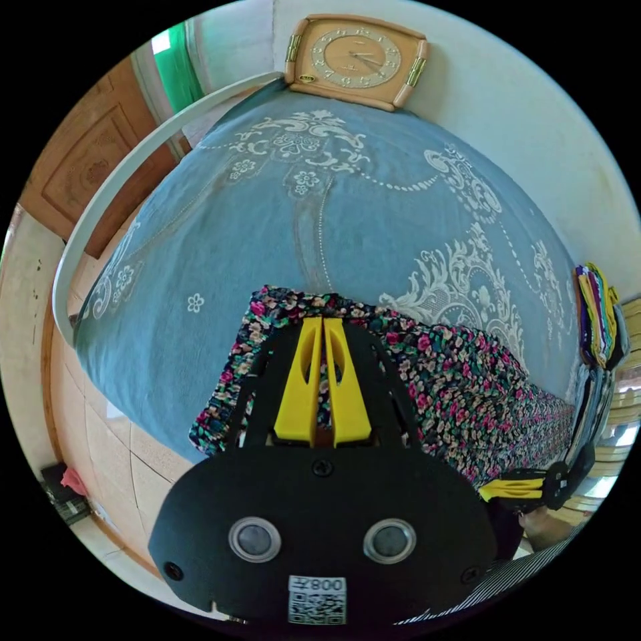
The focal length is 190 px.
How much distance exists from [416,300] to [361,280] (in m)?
0.073

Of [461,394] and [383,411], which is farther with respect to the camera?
[461,394]

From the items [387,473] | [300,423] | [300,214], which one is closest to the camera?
[387,473]

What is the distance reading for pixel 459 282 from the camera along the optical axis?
0.738 feet

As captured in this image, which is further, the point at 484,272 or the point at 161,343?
the point at 484,272

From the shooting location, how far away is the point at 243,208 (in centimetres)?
20.6

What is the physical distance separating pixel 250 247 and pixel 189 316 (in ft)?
0.346

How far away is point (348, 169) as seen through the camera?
23.5 centimetres

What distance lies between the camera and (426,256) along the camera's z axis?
0.736ft

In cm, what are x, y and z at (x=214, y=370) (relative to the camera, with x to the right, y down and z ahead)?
(-11.4, 4.4, 17.5)

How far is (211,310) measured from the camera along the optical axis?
18.3 cm

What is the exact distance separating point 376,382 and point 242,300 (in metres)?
0.164

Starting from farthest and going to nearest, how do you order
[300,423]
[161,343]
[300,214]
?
[300,214] > [161,343] > [300,423]

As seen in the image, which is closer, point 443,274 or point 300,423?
point 300,423

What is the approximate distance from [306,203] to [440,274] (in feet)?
0.669

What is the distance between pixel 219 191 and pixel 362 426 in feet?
1.058

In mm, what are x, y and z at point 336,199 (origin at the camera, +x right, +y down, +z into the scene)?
(17, -175, 223)

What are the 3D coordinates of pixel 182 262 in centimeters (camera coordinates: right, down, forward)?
(-17.5, -8.0, 18.6)

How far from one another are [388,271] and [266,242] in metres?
0.150

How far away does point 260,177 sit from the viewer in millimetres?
216

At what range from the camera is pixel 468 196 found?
0.264 metres

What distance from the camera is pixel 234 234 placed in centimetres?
19.9

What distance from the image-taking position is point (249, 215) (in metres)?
0.205
